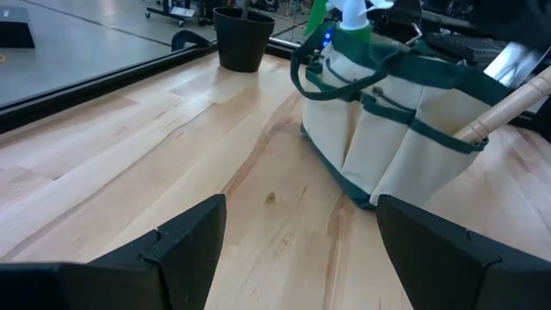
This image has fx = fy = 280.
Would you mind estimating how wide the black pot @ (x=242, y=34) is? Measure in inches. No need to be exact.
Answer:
4 inches
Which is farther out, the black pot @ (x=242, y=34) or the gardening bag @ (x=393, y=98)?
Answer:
the black pot
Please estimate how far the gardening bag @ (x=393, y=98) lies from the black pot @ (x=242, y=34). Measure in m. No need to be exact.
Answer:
0.35 meters
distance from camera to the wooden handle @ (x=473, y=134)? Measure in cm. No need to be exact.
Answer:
23 centimeters
